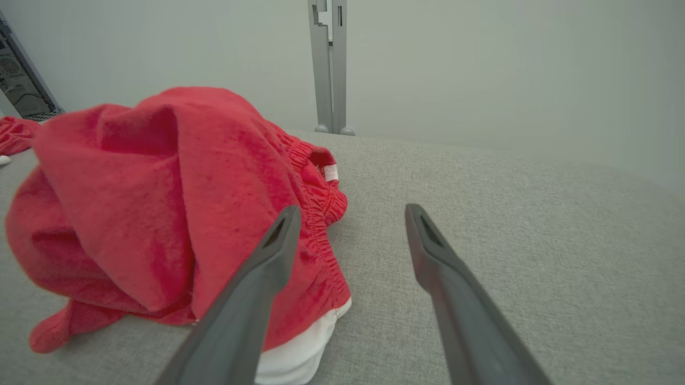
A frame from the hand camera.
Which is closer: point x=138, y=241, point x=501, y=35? Point x=138, y=241
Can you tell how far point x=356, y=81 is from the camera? 60.2cm
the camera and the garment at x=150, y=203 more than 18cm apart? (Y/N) N
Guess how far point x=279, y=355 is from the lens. 12.9cm
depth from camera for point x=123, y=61 70.6cm
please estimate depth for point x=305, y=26 55.8cm
